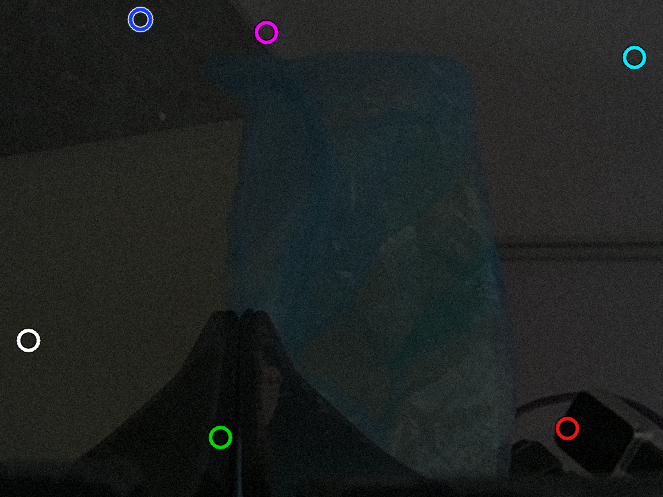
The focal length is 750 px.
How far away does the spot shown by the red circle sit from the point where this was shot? 48.2cm
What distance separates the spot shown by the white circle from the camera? 21.7cm
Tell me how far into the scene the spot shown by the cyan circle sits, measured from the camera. 72.1cm
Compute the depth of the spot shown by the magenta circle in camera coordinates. 72.3cm
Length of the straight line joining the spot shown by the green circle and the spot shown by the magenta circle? 68.1cm
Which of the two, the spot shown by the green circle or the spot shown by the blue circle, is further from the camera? the spot shown by the blue circle
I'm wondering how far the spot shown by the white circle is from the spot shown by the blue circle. 37.8cm
